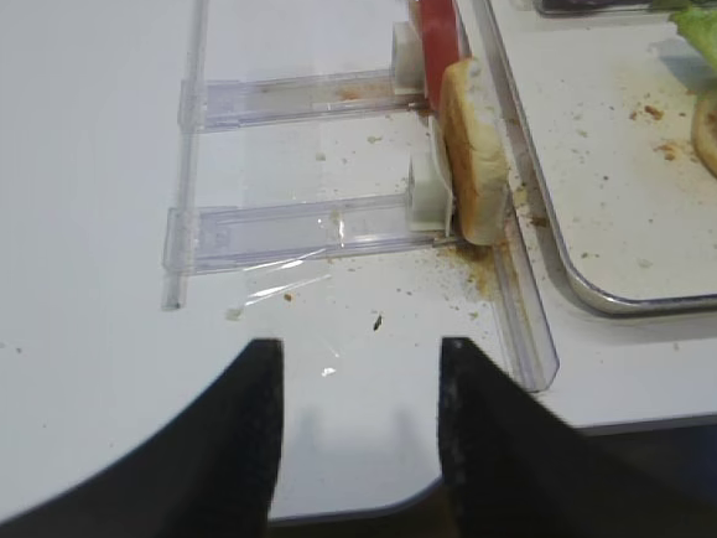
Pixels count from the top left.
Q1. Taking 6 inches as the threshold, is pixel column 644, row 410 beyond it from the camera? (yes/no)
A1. yes

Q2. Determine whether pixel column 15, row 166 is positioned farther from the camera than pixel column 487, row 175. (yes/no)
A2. yes

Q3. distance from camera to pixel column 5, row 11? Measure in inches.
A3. 18.8

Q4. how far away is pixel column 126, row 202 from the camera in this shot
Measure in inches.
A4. 14.8

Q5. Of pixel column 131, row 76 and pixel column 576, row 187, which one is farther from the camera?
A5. pixel column 131, row 76

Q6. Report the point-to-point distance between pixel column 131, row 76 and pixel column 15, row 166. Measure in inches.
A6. 4.0

